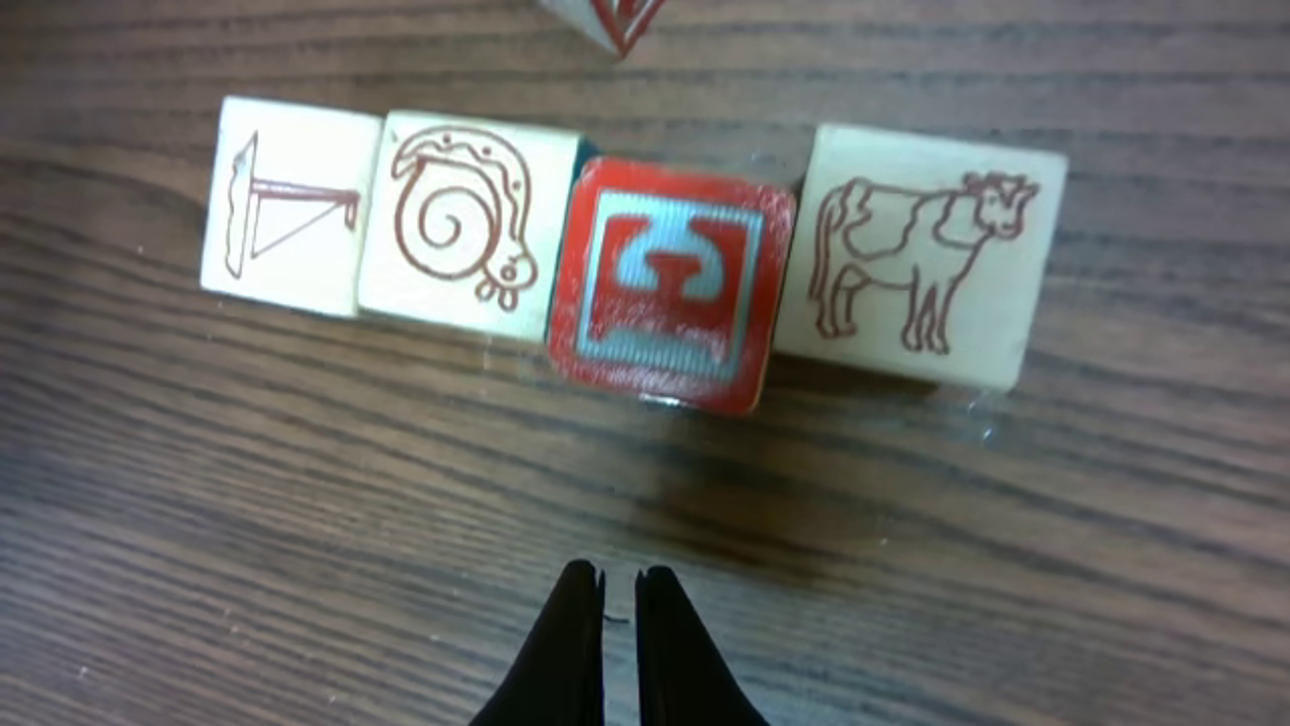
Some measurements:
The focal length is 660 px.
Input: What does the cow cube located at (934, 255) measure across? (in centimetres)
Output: Roughly 3.0 centimetres
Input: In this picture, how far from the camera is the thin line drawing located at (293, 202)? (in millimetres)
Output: Roughly 98 millimetres
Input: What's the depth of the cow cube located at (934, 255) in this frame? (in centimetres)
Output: Roughly 8.0 centimetres
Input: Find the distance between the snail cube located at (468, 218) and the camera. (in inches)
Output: Roughly 3.6 inches
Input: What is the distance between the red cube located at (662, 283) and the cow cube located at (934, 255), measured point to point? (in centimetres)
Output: Roughly 3.4 centimetres
